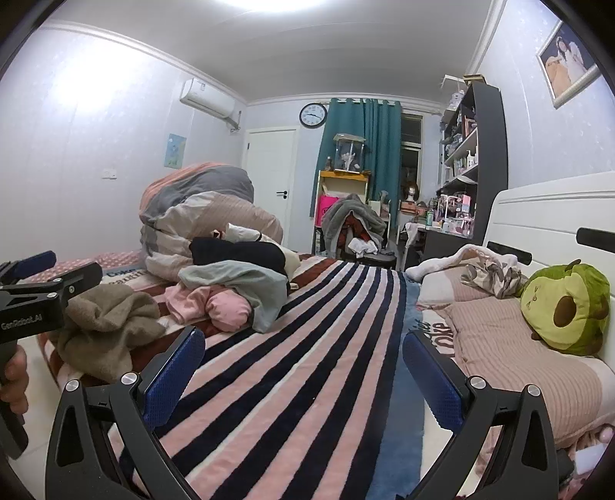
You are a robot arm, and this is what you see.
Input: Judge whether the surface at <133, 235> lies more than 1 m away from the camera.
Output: yes
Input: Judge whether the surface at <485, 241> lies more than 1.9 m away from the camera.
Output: no
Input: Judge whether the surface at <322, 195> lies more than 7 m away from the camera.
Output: no
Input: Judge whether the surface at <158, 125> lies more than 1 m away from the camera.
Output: yes
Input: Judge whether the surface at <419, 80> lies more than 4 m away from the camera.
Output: no
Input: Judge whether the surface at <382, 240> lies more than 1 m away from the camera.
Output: yes
